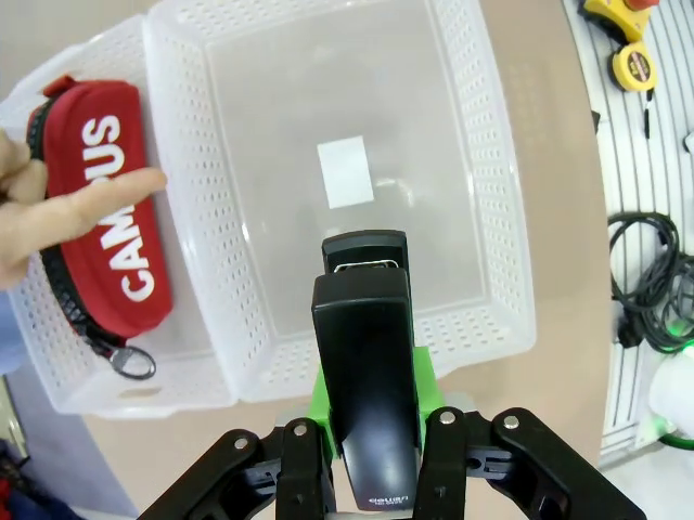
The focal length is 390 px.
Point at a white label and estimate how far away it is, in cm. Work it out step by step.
Position in the image: (343, 157)
Opposite edges: (339, 141), (352, 204)
Size in pixels = √((352 − 339)² + (204 − 141)²) = 64 px
True size ≈ 5.1 cm
Depth = focal length × true size ÷ size in pixels = 390 × 5.1 ÷ 64 = 31.1 cm
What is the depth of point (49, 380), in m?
0.286
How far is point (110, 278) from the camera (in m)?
0.259
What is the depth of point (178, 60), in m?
0.240
